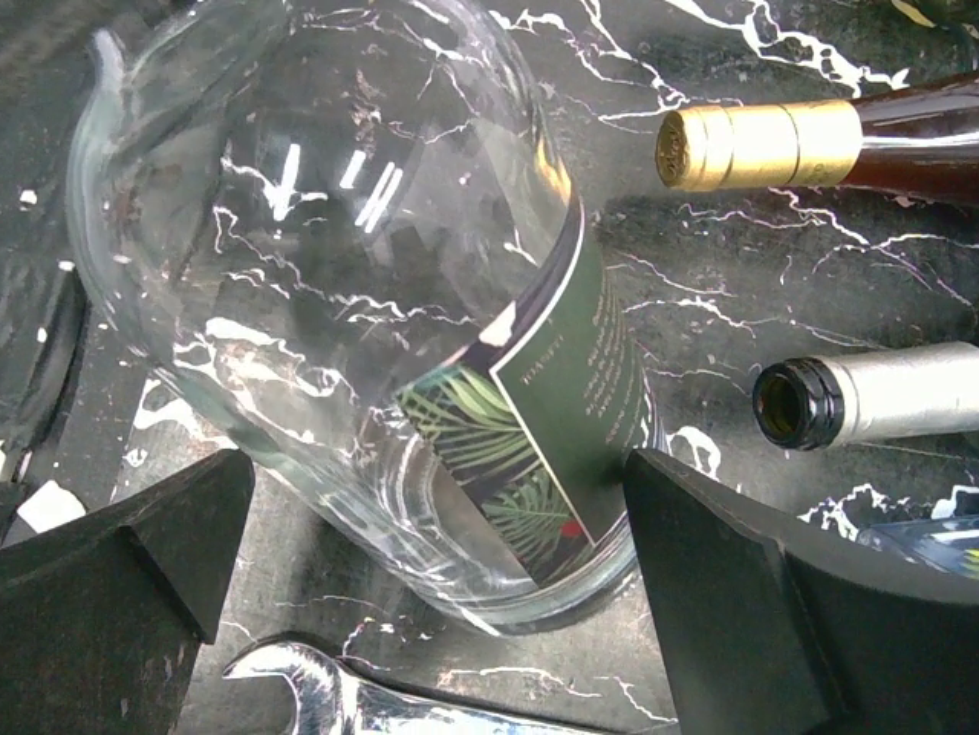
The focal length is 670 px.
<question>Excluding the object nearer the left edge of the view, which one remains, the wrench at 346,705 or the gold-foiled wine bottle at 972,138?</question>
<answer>The gold-foiled wine bottle.</answer>
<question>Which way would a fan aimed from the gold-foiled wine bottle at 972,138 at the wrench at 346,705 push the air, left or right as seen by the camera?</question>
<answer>Left.</answer>
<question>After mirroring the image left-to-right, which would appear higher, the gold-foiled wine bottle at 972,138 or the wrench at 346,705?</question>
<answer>The gold-foiled wine bottle.</answer>
